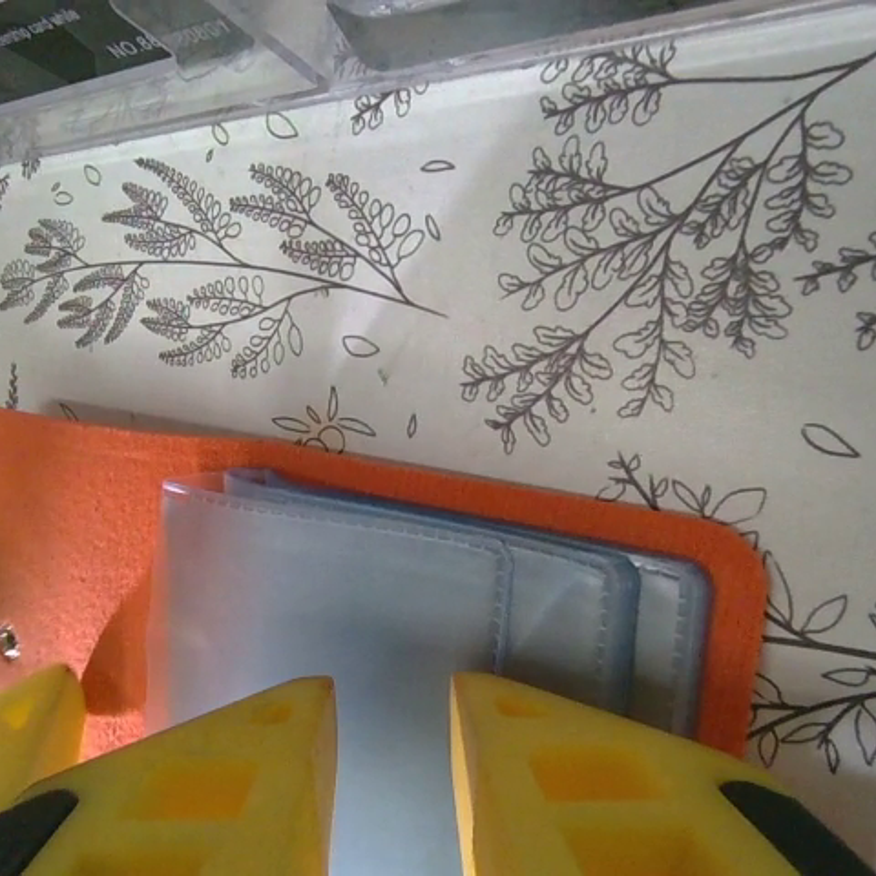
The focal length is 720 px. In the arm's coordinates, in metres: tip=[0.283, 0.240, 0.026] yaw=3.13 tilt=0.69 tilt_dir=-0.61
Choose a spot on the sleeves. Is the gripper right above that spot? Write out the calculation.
Sleeves: at (344, 594)
Spot straight below the gripper: (403, 702)
Gap right in the picture ≈ -0.008 m
Gap up in the picture ≈ 0.015 m
Picture right, in the arm's axes = (cos(yaw), sin(yaw)) = (cos(3.13), sin(3.13)) = (-1.000, 0.012)
Picture up, in the arm's axes = (-sin(yaw), cos(yaw)) = (-0.012, -1.000)
Move = gap right · picture right + gap up · picture up = -0.008 · (-1.000, 0.012) + 0.015 · (-0.012, -1.000) = (0.008, -0.015) m
Target = tip + move = (0.283, 0.240) + (0.008, -0.015) = (0.291, 0.225) m
Length of the move = √(0.008² + (-0.015)²) = 0.017 m
Lined up (within 0.02 m)? 0.017 < 0.02, so yes
